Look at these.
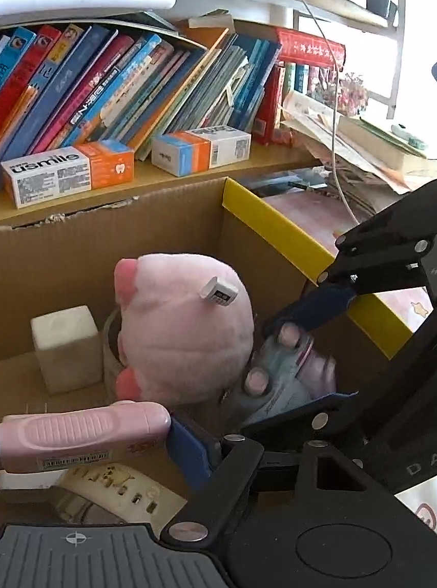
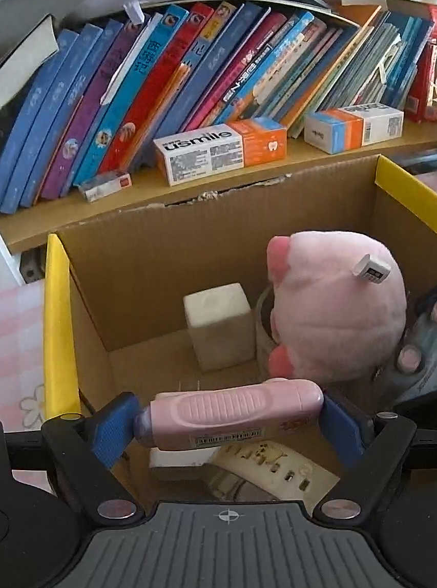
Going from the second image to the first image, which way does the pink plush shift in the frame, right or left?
Left.
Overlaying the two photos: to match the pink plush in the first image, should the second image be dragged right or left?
Left.
